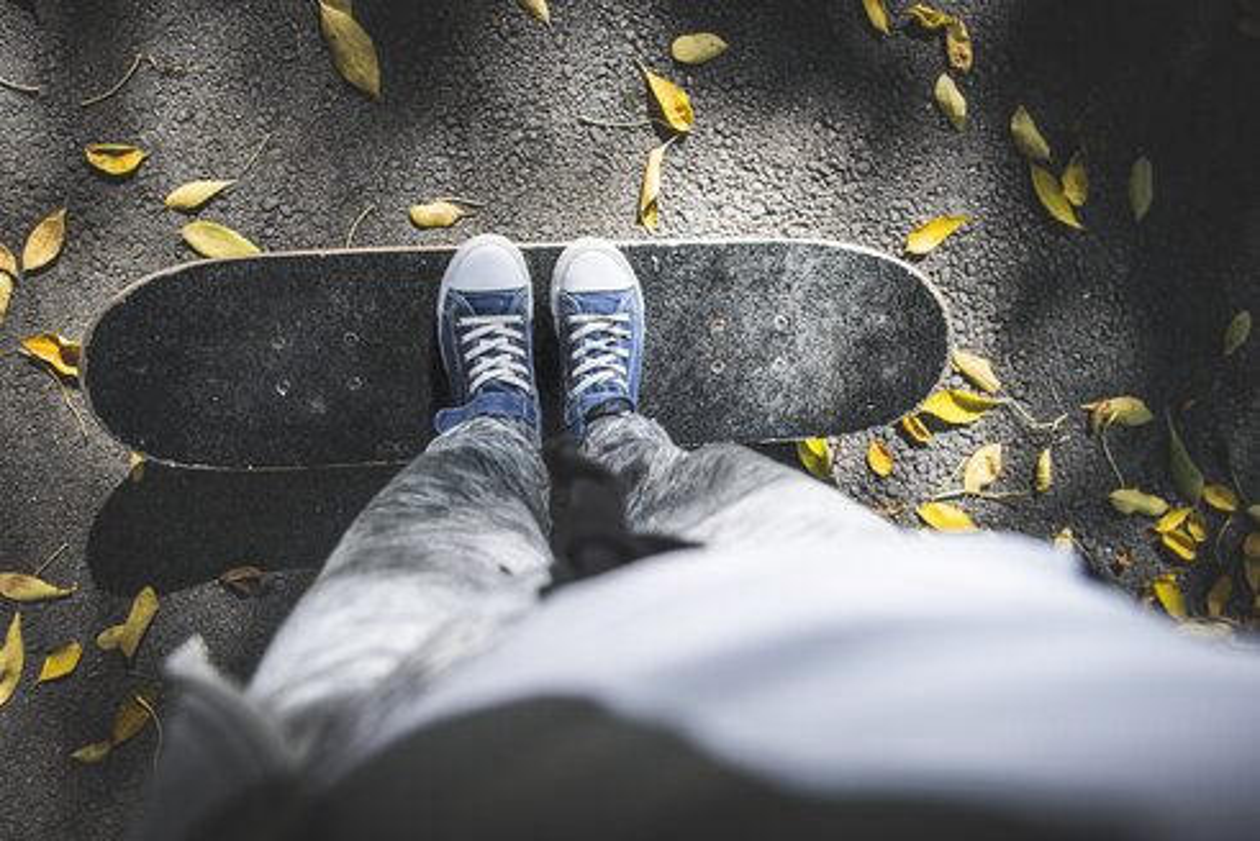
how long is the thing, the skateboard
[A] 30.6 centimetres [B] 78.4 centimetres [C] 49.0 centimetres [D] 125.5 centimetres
[B]
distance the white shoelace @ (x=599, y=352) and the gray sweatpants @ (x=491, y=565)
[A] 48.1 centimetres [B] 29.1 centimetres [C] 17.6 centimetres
[B]
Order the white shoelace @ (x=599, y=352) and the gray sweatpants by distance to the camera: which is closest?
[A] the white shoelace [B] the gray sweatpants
[B]
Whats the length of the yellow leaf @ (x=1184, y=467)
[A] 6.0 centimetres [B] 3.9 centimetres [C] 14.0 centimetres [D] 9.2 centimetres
[D]
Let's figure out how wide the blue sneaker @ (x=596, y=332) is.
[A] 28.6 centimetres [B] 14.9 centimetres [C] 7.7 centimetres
[C]
